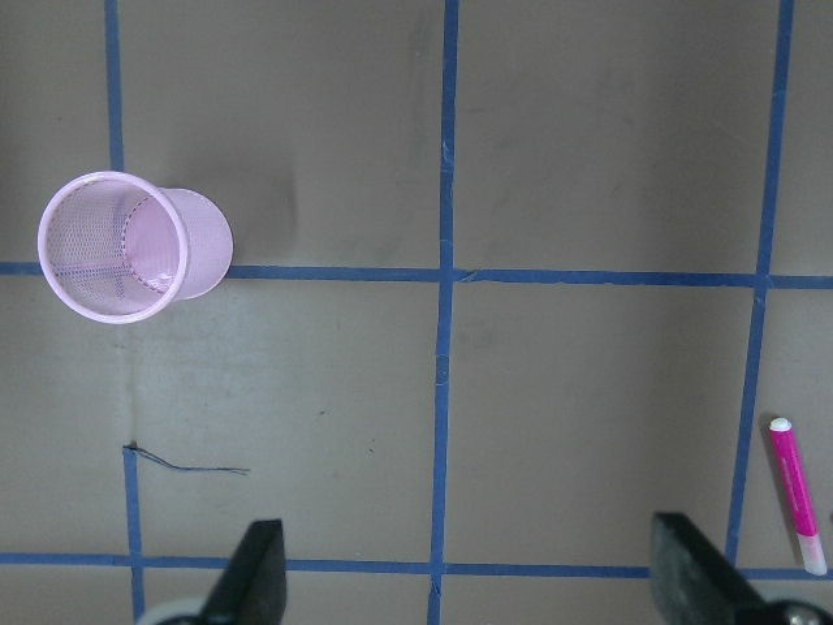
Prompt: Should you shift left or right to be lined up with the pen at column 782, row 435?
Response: Right.

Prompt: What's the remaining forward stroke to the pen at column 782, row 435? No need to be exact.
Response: About 30 cm.

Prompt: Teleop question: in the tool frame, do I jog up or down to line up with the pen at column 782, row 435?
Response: Down.

